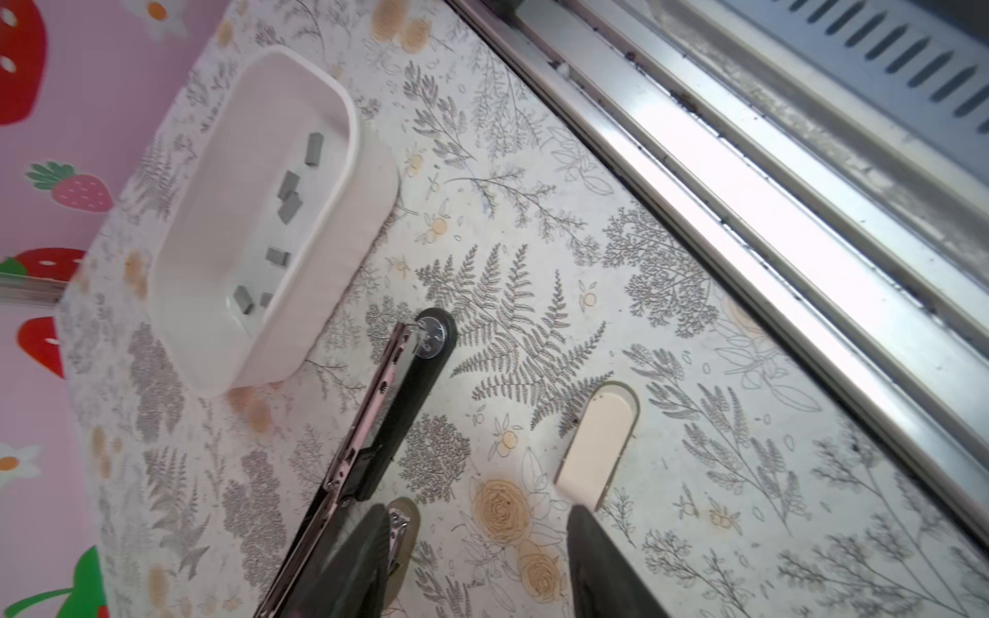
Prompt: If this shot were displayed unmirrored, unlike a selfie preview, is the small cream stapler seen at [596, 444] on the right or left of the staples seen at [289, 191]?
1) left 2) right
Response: 2

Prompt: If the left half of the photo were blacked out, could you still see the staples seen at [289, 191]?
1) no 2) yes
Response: 1

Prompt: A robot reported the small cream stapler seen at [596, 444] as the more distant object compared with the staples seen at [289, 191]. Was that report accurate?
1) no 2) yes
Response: 1

